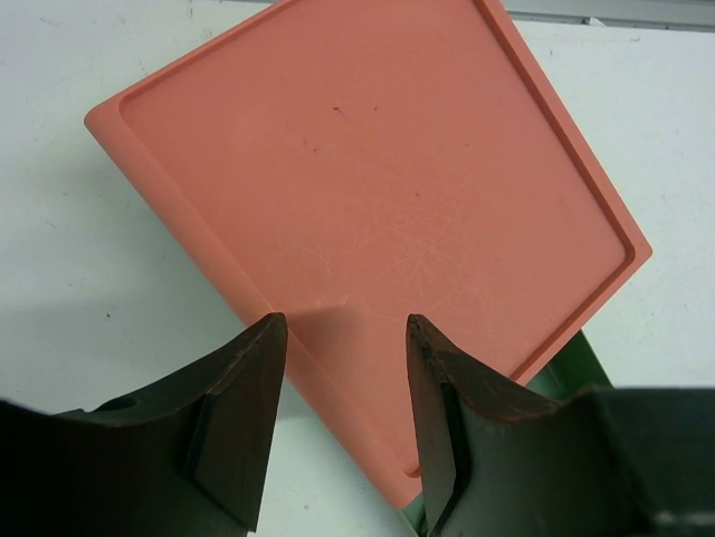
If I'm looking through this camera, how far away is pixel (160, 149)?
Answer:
6.5 inches
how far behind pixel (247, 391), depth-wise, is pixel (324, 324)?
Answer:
3.2 inches
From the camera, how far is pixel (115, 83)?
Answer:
11.5 inches
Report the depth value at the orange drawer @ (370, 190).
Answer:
7.4 inches
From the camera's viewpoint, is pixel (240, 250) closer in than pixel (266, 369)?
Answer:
no
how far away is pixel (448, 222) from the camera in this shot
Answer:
7.8 inches
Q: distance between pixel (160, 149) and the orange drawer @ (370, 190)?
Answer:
3.3 inches
